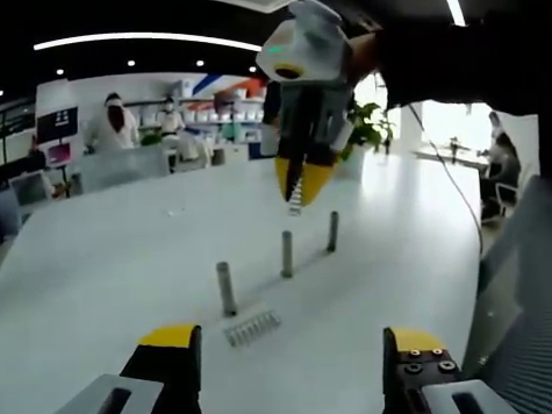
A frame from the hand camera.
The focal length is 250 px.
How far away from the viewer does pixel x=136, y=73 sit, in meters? about 3.75m
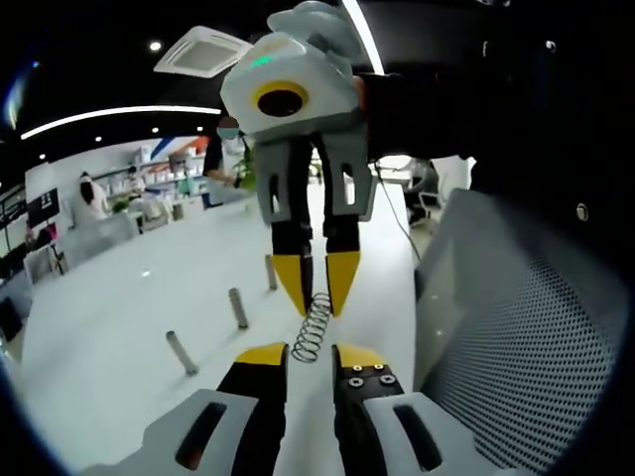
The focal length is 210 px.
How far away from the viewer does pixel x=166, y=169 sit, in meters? about 3.69m
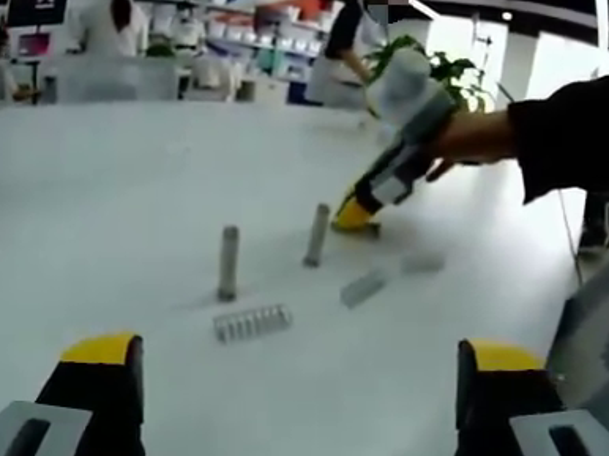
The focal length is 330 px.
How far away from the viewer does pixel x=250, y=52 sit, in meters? about 4.39m
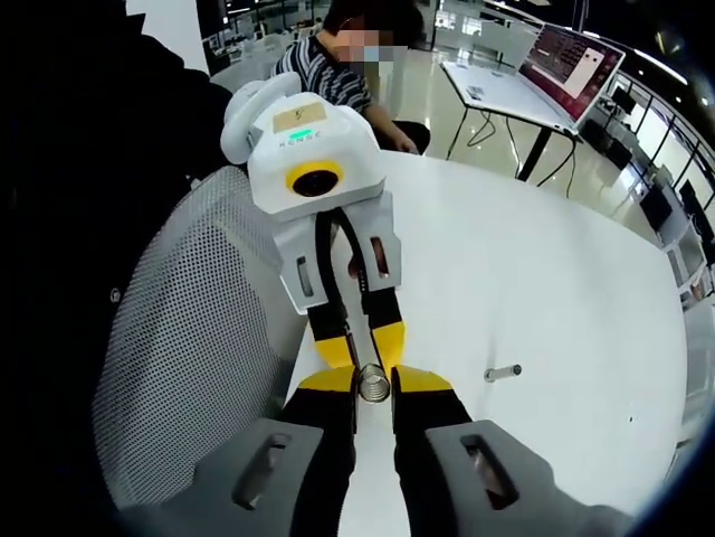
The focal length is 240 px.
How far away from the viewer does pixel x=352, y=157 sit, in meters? about 0.10m
